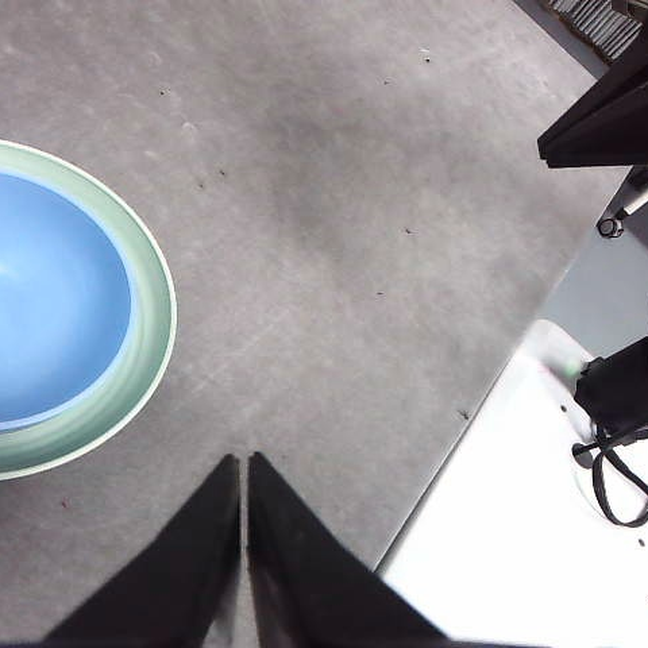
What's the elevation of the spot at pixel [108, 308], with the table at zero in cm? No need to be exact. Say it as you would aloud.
Two centimetres
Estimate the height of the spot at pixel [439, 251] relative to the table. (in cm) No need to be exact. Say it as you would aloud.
Zero centimetres
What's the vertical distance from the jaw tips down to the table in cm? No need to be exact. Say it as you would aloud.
Twenty-one centimetres
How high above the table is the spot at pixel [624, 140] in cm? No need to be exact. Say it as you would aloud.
Twenty-one centimetres
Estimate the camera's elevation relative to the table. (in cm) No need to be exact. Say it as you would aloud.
Thirty-two centimetres
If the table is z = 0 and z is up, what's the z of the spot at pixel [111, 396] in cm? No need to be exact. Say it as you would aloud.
Two centimetres
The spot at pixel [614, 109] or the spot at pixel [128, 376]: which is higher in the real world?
The spot at pixel [614, 109]
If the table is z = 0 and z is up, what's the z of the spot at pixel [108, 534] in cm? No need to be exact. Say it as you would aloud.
Zero centimetres
